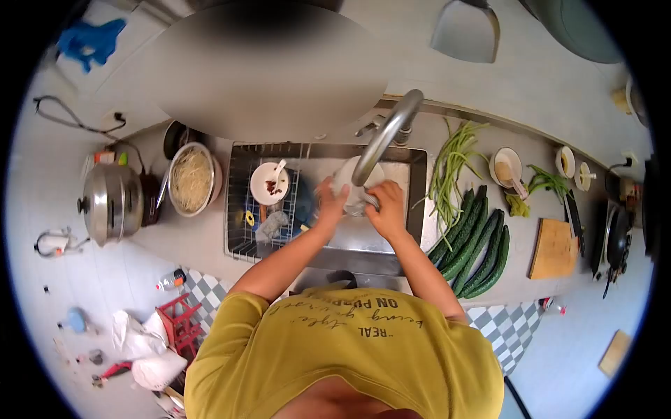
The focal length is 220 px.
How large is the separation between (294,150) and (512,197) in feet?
2.17

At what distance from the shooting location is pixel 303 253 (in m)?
0.43

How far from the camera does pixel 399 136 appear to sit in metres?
0.51

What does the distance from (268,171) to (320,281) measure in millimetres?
376

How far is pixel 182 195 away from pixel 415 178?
80.6 cm

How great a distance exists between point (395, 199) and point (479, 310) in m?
1.49

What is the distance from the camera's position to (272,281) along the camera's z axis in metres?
0.38

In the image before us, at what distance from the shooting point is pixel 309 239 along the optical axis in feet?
1.47

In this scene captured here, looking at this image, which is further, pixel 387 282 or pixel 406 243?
pixel 387 282

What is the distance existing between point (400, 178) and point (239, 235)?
62.5 centimetres

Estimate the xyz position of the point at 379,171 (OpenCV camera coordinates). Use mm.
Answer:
(119, -100, 542)

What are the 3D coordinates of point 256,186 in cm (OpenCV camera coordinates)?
(-24.0, -7.5, 65.0)

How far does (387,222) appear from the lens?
43.0cm

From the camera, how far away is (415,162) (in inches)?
28.27

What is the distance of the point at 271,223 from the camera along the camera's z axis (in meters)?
0.69

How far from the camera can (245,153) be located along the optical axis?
0.64m

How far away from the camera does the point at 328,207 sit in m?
0.49

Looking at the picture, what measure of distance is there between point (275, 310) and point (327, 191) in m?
0.30

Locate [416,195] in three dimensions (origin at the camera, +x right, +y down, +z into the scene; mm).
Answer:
(295, -49, 717)
